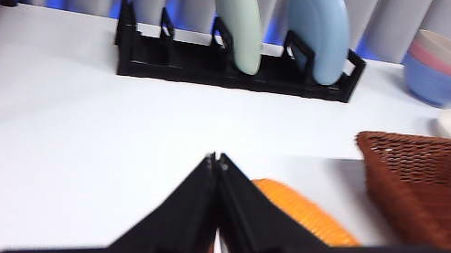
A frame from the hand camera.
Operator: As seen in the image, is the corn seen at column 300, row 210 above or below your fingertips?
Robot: below
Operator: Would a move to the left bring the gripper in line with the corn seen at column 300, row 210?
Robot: no
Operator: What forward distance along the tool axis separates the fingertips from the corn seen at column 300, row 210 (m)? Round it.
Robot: 0.20 m
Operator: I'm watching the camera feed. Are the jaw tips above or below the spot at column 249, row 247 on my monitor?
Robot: above
